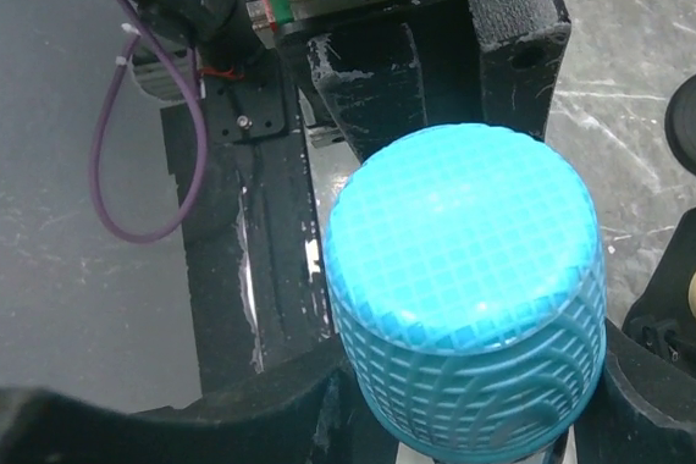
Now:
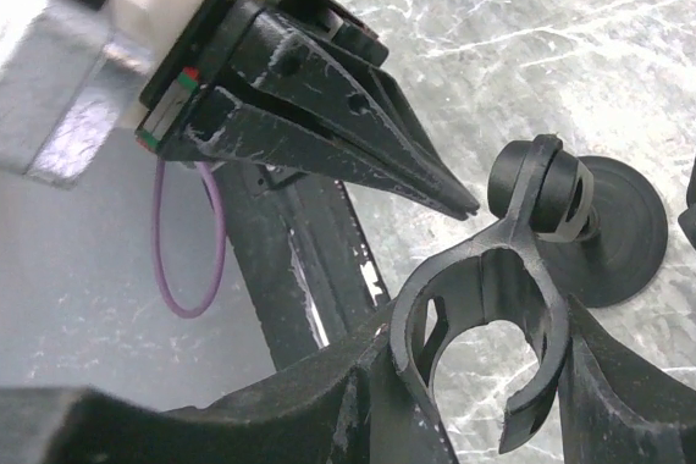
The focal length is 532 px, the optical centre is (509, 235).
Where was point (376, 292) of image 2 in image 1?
[314, 270]
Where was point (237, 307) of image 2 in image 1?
[168, 246]
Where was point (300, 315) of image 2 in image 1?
[232, 271]
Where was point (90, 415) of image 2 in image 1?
on the gripper
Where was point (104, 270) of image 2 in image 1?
[18, 167]
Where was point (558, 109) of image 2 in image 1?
hidden
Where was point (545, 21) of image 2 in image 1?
hidden
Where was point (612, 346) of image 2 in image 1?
on the gripper
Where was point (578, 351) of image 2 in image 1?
on the gripper
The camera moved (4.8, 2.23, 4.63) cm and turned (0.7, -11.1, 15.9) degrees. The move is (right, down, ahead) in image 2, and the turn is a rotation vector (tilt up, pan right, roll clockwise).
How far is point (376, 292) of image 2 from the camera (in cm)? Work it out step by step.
Same point in image 1: (314, 270)
Lens distortion: small
Without the rotation = (314, 270) rotated by (-0.7, 11.1, -15.9) degrees = (440, 311)
Shift in x = 440 - 376 = 64 px
Pixels from centre = 440 - 509 = -69 px
Depth = (focal length × move right - pixels from centre × move ahead) / shift = (532 × 4.8 - (-69) × 4.63) / 64 = (2553.6 - (-319.47)) / 64 = 2873.07 / 64 = 44.9 cm
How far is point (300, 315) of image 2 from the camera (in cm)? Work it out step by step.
Same point in image 1: (232, 271)
Lens distortion: small
Without the rotation = (232, 271) rotated by (-0.7, 11.1, -15.9) degrees = (370, 330)
Shift in x = 370 - 300 = 70 px
Pixels from centre = 370 - 509 = -139 px
Depth = (focal length × move right - pixels from centre × move ahead) / shift = (532 × 4.8 - (-139) × 4.63) / 70 = (2553.6 - (-643.57)) / 70 = 3197.17 / 70 = 45.7 cm
